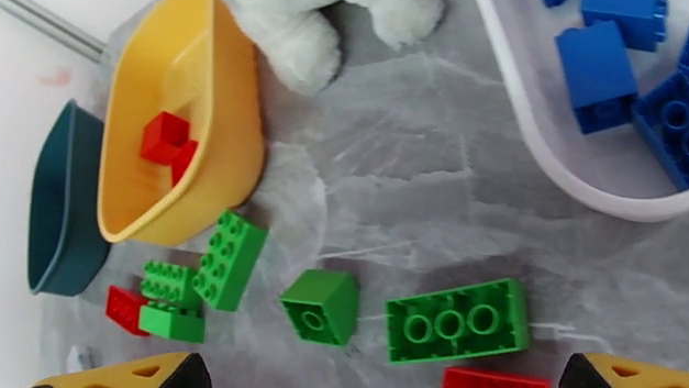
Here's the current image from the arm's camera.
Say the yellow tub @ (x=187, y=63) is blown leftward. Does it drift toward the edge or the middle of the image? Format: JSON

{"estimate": "the edge"}

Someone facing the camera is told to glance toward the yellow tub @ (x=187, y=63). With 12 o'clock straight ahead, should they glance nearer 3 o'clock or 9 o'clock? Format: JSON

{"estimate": "3 o'clock"}

